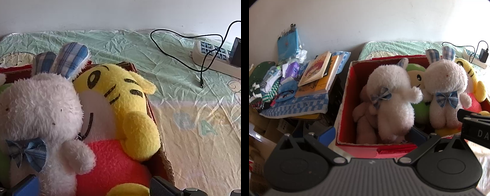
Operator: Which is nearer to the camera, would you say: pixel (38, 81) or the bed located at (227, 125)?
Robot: pixel (38, 81)
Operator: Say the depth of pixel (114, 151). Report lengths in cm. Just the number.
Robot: 18.7
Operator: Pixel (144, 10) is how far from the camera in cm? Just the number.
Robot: 61.1
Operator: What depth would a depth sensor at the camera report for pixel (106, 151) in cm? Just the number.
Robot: 18.6
